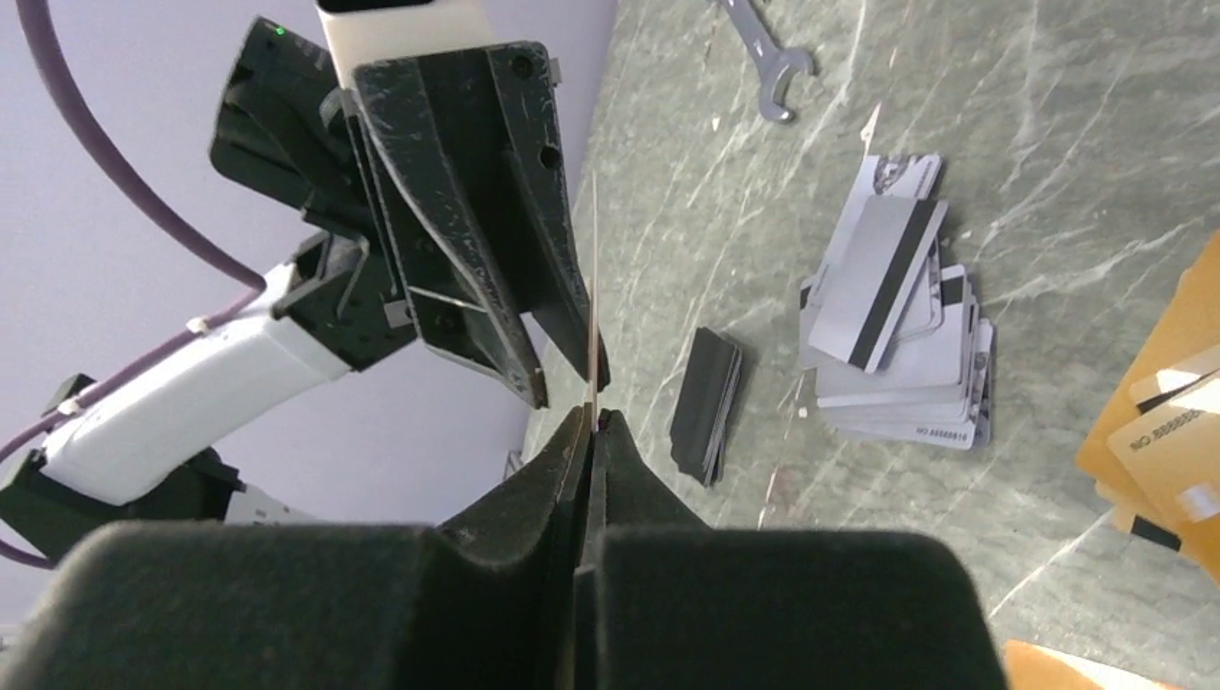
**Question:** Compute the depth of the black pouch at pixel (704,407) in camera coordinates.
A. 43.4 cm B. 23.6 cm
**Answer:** A

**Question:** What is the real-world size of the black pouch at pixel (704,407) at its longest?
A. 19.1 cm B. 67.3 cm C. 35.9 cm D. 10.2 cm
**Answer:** D

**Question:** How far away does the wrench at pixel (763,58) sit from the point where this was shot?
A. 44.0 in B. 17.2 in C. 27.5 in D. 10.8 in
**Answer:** B

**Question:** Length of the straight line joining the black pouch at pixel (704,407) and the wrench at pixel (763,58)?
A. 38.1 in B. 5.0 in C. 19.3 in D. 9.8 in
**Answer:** D

